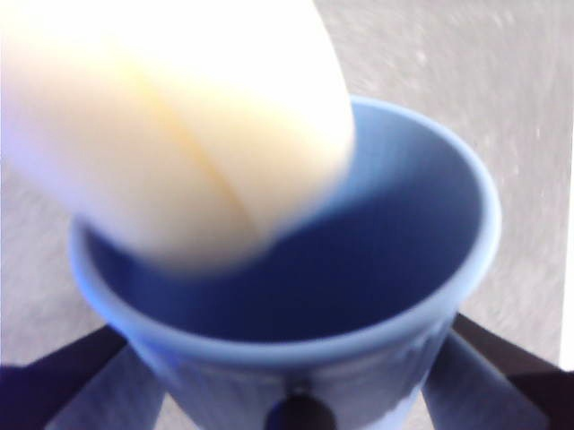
Depth of the sponge at 180,134 from the viewer, in millimeters?
From the viewpoint of this photo, the sponge at 180,134 is 85 millimeters away.
I'd like the distance from the camera to the surface at 366,119. Answer in millimeters.
Along the camera's viewing axis, the surface at 366,119 is 108 millimeters out.
What distance separates the surface at 363,339 from the camera, in millimeters?
The range from the camera to the surface at 363,339 is 66 millimeters.
